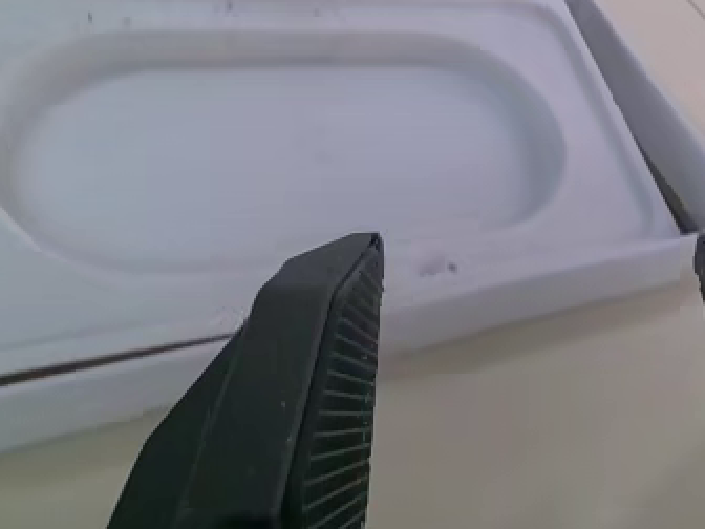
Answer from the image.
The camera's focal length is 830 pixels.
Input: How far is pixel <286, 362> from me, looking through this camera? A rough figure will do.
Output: 7 centimetres or so.
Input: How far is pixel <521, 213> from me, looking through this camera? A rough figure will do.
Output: 20 centimetres or so.
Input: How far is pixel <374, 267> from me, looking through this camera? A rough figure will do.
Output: 10 centimetres or so.
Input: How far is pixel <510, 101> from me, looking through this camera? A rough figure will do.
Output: 22 centimetres or so.
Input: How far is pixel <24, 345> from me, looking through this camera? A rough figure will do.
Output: 14 centimetres or so.
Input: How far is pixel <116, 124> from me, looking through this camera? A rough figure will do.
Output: 18 centimetres or so.
